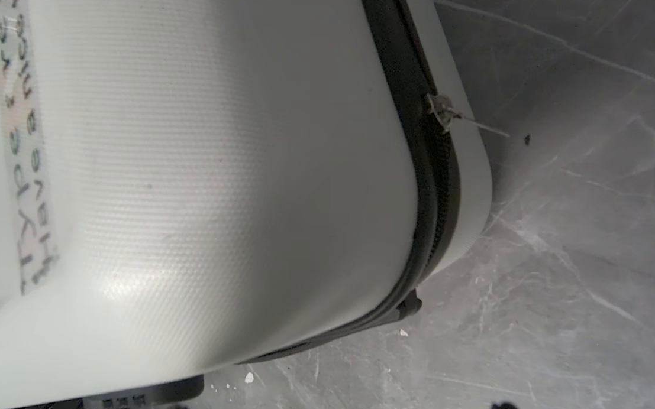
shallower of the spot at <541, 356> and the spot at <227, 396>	the spot at <541, 356>
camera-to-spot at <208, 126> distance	3 inches
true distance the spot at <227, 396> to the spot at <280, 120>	15 inches
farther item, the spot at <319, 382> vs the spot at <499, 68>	the spot at <319, 382>
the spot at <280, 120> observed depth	3 inches
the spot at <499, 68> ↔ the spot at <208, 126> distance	8 inches
